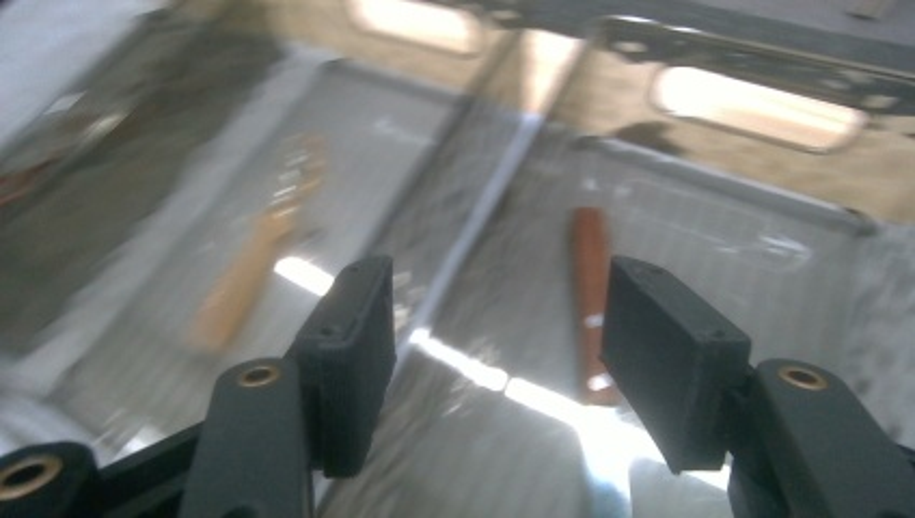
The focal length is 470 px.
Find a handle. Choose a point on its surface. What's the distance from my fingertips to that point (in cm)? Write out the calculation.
Where the fingertips would meet: pixel (493, 286), depth ≈ 11.2 cm
Handle: pixel (590, 234), depth ≈ 23.2 cm
Ahead = object depth - fingertip depth = 23.2 - 11.2 = 12.0 cm
Right of the fingertips ≈ 5.7 cm
Down from the fingertips ≈ -1.9 cm
Straight-line distance = √(ahead² + right² + down²) = √(12.0² + 5.7² + (-1.9)²) = 13.4 cm
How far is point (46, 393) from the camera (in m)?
0.24
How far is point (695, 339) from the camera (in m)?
0.07
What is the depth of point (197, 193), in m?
0.27
